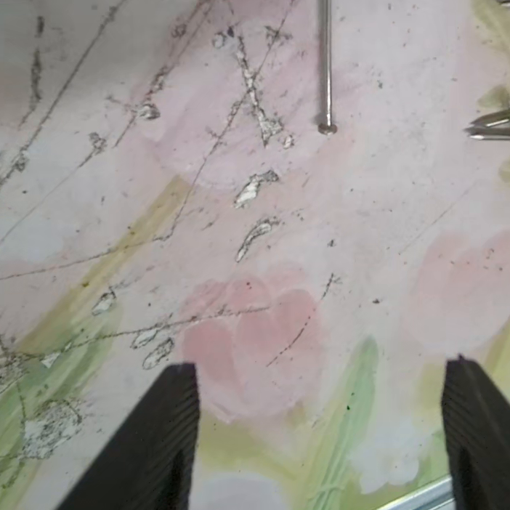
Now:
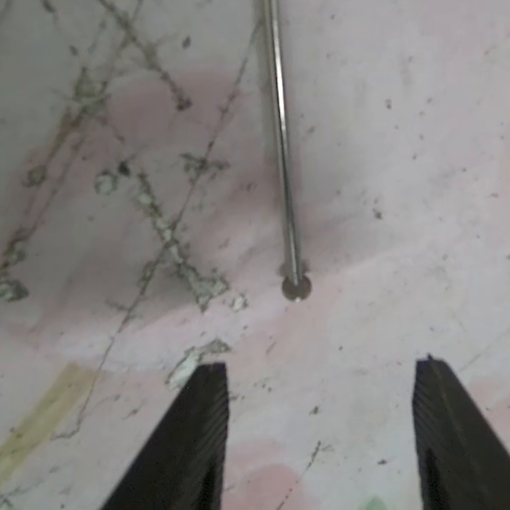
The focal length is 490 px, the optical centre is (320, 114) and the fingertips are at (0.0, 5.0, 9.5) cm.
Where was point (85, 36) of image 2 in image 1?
out of view
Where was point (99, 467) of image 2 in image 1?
[179, 271]
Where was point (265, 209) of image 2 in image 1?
[311, 71]
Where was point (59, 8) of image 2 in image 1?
out of view
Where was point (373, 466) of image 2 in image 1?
[369, 304]
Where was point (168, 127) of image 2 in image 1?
[259, 6]
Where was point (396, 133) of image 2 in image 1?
[393, 26]
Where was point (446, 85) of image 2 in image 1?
out of view
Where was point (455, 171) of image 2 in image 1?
[429, 59]
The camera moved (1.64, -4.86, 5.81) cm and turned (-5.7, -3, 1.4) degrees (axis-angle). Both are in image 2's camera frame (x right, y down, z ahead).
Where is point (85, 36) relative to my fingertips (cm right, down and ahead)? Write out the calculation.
Match in image 1: out of view, so can't triangulate
Estimated depth: about 8.2 cm
Right of the camera = (x - centre x) * depth / focal length = (85 - 320) * 8.2 / 490 = -3.9 cm
Down from the camera = (y - centre y) * depth / focal length = (36 - 114) * 8.2 / 490 = -1.3 cm
Offset = (right, down, depth) - fingertips = (-3.9, -1.3, 8.2) - (0.0, 5.0, 9.5) = (-3.9, -6.3, -1.3) cm
Between the fingers? no
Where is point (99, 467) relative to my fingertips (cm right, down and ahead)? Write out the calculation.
Match in image 1: (179, 271)
Lens distortion: small
Corrected for the turn = (179, 271) rotated by (5.7, 3, -1.4) degrees = (213, 220)
Parallax in y = 220 - 467 = -247 px
Pixels from centre = 220 - 114 = 106 px
Depth = (focal length * move down - pixels from centre * move ahead) / parallax = (490 * (-4.86) - 106 * 5.81) / (-247) = (-2381.4 - 615.86) / (-247) = -2997.26 / (-247) = 12.1 cm
Right of the camera: about -5.5 cm
Down from the camera: about 8.2 cm
Offset = (right, down, depth) - fingertips = (-5.5, 8.2, 12.1) - (0.0, 5.0, 9.5) = (-5.5, 3.2, 2.6) cm
Between the fingers? no
